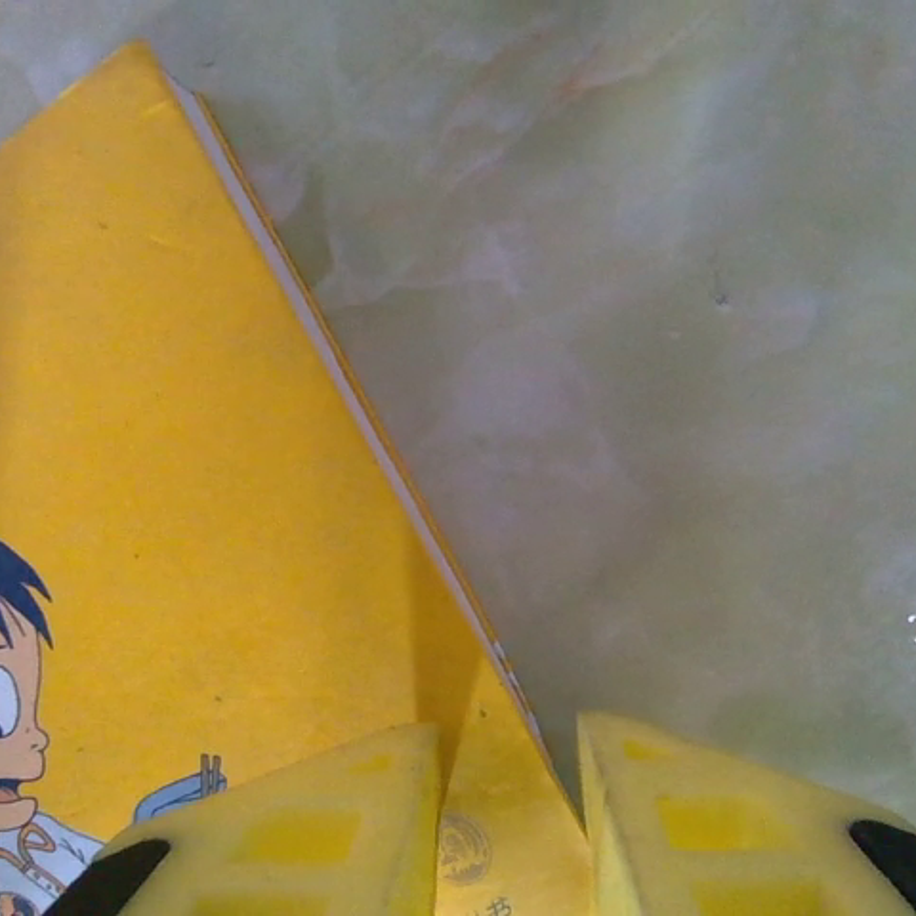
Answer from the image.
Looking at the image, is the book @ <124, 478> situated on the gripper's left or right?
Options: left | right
left
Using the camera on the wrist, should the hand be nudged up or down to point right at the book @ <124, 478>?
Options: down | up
up
